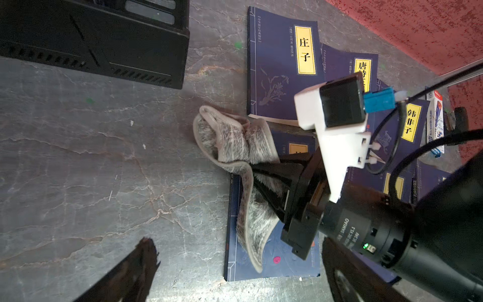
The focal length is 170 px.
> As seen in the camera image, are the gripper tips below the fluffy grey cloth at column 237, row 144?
yes
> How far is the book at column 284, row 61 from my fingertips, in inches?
11.0
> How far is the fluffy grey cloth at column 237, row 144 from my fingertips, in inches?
4.5
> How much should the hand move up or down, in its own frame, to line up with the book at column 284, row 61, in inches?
3.3 up
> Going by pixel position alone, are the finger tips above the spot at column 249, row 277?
yes
